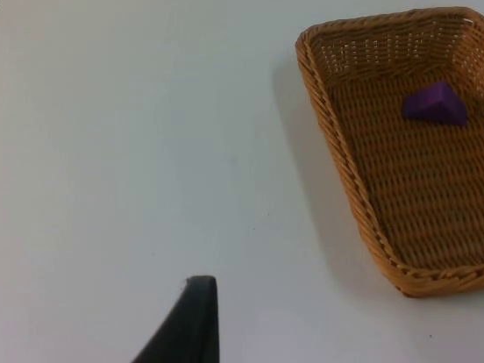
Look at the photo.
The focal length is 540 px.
Operator: How wide is the block seen at (x=433, y=105) where the fingers would close on it? Measure in millimeters. Leave out the unit.
Robot: 39
